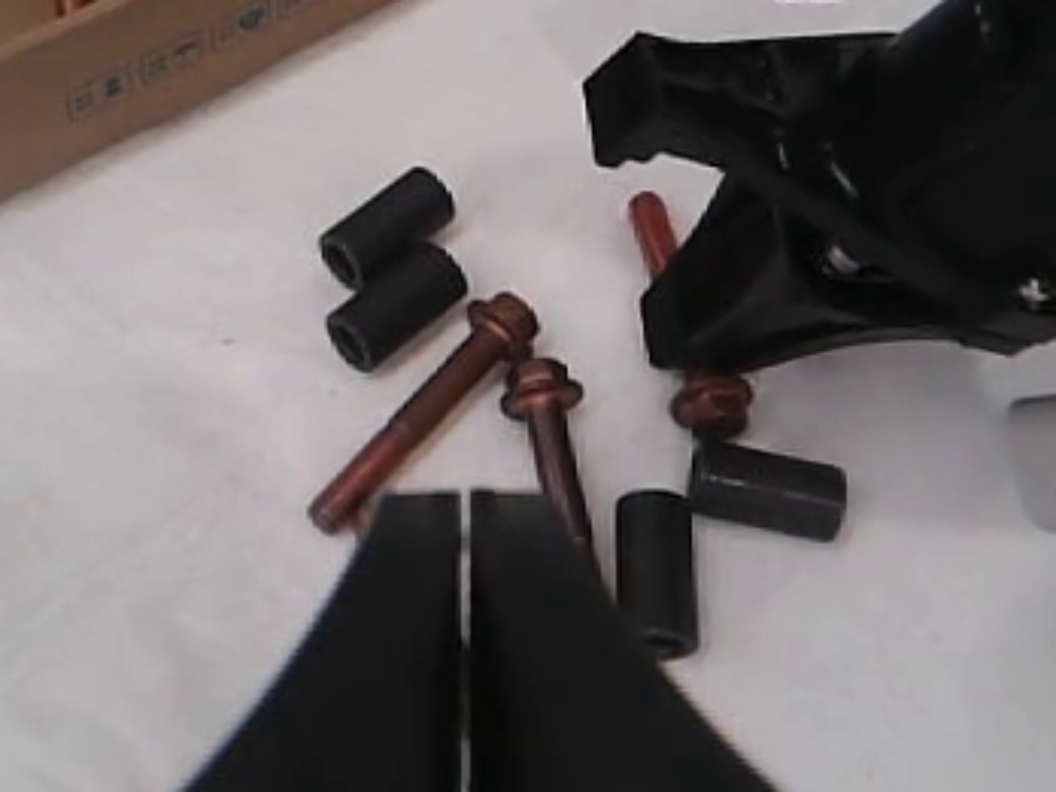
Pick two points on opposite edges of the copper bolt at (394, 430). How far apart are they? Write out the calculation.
Actual size ≈ 7.3 cm
Edges: (310, 512), (526, 303)
Size in the image = √((526 − 310)² + (512 − 303)²) = 301 px
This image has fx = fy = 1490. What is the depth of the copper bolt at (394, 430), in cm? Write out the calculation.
Depth = focal length × actual size / size in the image = 1490 × 7.3 / 301 = 36.1 cm
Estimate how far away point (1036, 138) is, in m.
0.253
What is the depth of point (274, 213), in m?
0.400
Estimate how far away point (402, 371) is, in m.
0.375
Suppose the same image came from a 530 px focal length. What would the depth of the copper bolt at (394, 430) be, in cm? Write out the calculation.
Depth = focal length × actual size / size in the image = 530 × 7.3 / 301 = 12.9 cm
